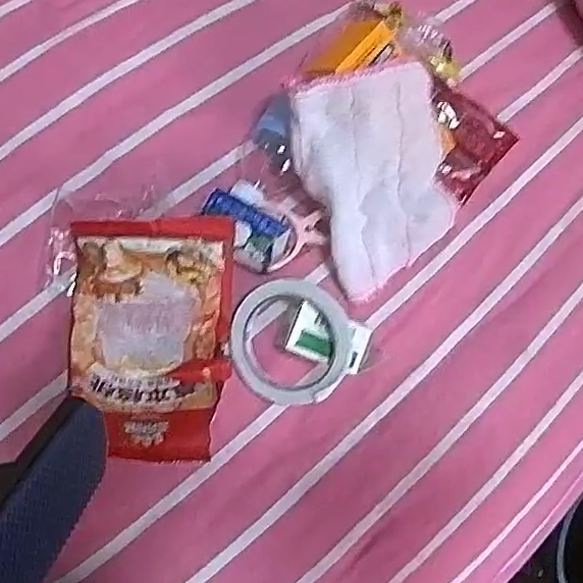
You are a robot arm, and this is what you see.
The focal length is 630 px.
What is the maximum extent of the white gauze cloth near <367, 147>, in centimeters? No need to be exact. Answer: ~18 cm
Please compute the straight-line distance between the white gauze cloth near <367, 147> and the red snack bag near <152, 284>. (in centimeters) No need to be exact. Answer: ~21 cm
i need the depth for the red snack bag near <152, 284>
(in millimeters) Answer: ~472 mm
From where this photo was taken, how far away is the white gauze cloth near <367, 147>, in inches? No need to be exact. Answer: ~20 in
